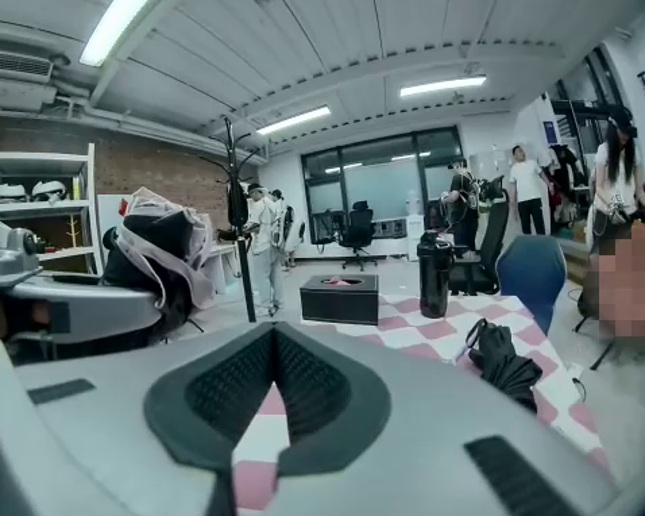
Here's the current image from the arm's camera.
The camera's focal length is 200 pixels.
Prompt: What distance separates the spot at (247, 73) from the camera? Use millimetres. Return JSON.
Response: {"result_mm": 1725}

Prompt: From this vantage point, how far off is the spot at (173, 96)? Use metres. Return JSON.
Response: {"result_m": 1.684}

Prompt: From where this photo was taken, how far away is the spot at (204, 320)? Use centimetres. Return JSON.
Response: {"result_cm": 209.0}

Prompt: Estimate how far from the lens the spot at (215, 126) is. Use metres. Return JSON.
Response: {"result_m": 2.661}

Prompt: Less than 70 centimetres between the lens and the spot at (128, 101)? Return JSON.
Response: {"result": false}

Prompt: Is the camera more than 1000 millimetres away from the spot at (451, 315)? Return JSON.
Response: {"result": false}

